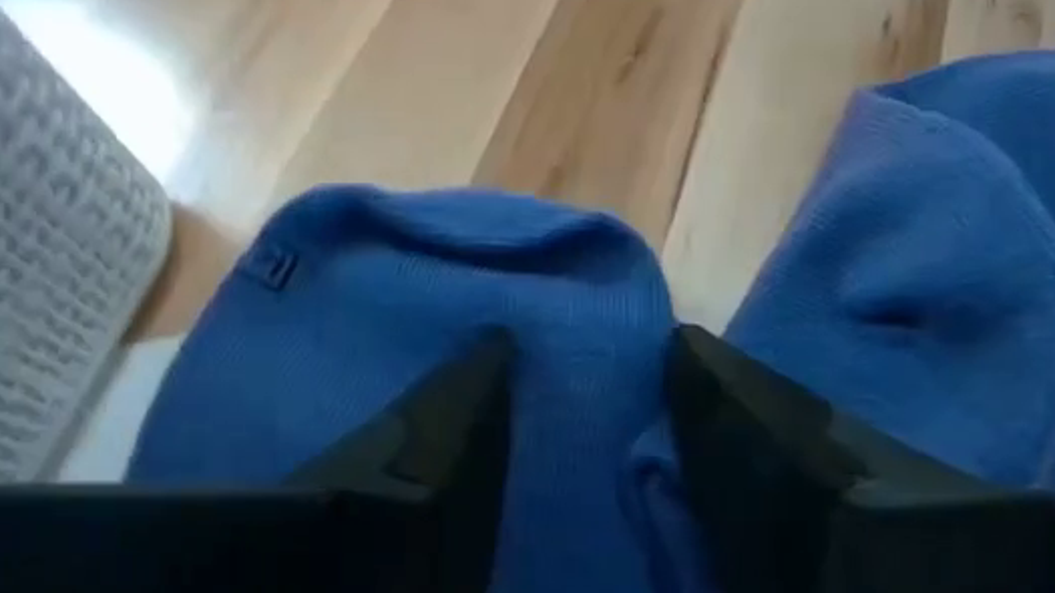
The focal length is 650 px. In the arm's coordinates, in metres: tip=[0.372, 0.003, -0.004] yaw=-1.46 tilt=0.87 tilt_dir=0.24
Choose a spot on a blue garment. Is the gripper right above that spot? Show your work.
Blue garment: pixel (583, 330)
Going straight down, the gripper lands at: (598, 358)
Error right in the picture ≈ -0.002 m
Error up in the picture ≈ 0.001 m
Picture right, in the arm's axes = (cos(yaw), sin(yaw)) = (cos(-1.46), sin(-1.46)) = (0.111, -0.994)
Picture up, in the arm's axes = (-sin(yaw), cos(yaw)) = (0.994, 0.111)
Move = error right × picture right + error up × picture up = -0.002 × (0.111, -0.994) + 0.001 × (0.994, 0.111) = (0.001, 0.002) m
Goal = tip + move = (0.372, 0.003) + (0.001, 0.002) = (0.373, 0.005) m
Length of the move = √(0.001² + 0.002²) = 0.002 m
Lined up (within 0.02 m)? 0.002 < 0.02, so yes
